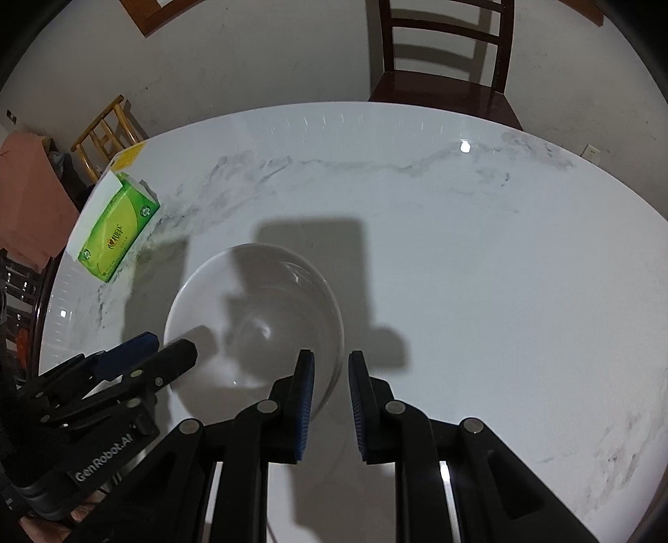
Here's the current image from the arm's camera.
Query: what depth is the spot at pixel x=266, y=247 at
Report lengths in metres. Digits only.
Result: 0.140
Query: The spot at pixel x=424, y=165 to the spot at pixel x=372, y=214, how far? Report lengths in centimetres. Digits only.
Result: 7.8
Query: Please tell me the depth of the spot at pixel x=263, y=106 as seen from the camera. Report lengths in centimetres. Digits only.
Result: 81.2
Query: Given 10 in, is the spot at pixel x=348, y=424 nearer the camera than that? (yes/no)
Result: Yes
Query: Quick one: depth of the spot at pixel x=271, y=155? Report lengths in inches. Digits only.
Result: 10.0
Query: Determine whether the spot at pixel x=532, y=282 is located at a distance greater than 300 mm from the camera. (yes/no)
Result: No
